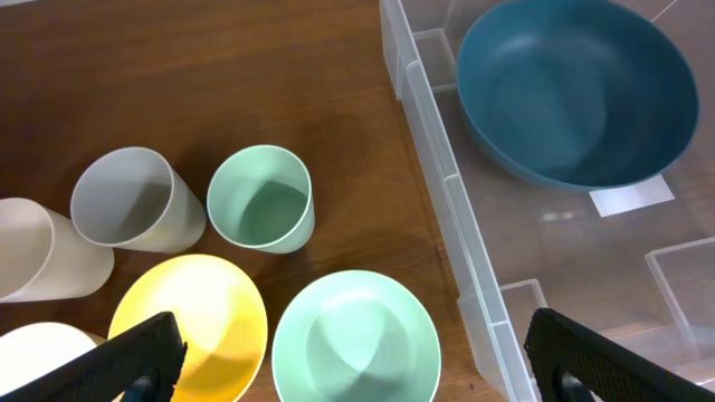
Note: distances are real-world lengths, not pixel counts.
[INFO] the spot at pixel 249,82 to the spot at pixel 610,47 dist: 14.4 in
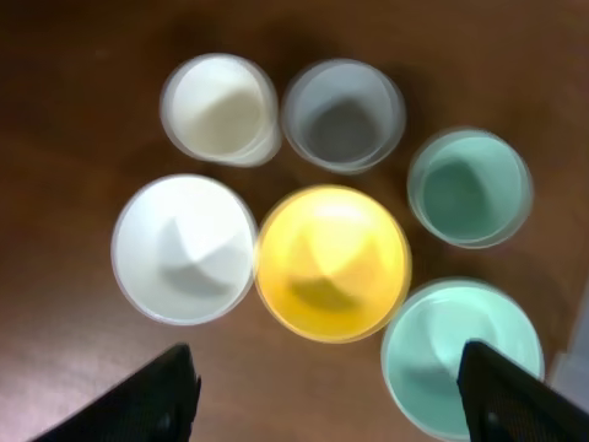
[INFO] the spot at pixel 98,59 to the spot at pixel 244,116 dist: 6.9 in
